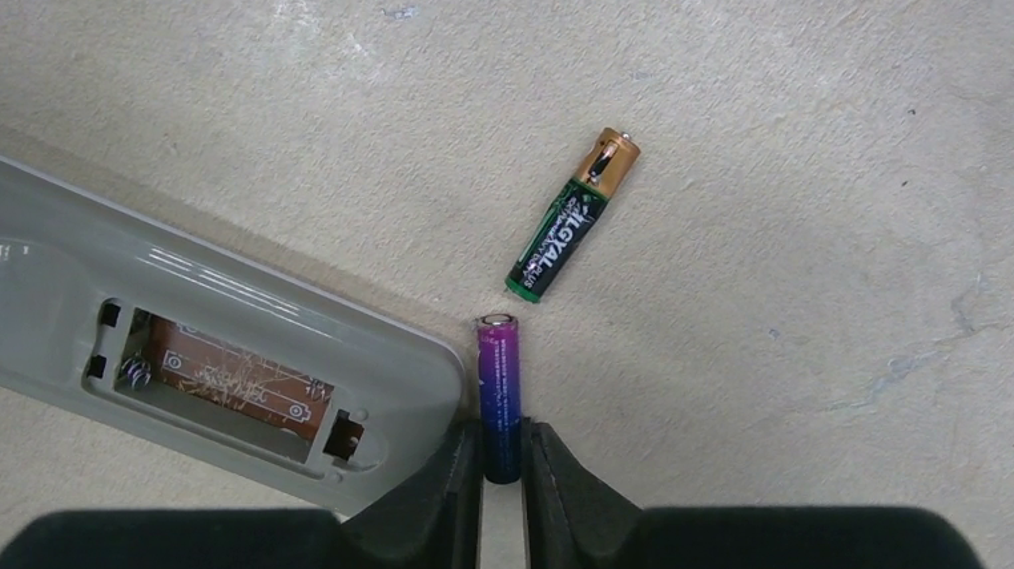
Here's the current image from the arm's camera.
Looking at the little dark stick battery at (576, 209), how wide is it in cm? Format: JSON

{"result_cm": 1.0}

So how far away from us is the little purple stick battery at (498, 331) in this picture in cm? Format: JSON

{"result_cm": 13.6}

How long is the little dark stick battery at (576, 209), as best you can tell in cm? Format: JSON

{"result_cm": 4.2}

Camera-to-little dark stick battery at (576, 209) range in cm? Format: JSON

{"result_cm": 13.0}

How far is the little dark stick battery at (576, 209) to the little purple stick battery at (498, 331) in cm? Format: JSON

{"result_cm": 3.3}

